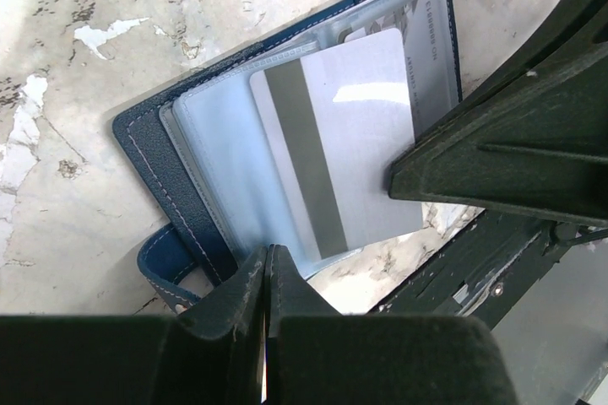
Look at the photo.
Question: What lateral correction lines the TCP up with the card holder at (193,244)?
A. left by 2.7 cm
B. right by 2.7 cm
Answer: A

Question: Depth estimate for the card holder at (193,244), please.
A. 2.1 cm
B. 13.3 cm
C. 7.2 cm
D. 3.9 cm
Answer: B

